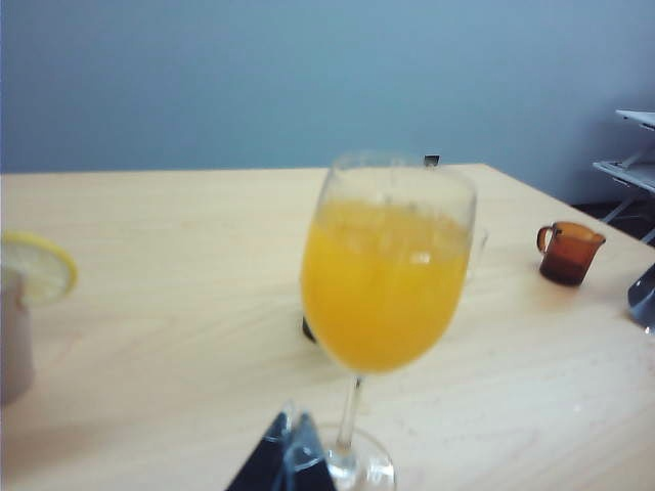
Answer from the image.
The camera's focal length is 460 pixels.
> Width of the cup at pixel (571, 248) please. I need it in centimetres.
About 6.9 centimetres.
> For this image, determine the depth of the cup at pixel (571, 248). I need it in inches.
About 21.1 inches.
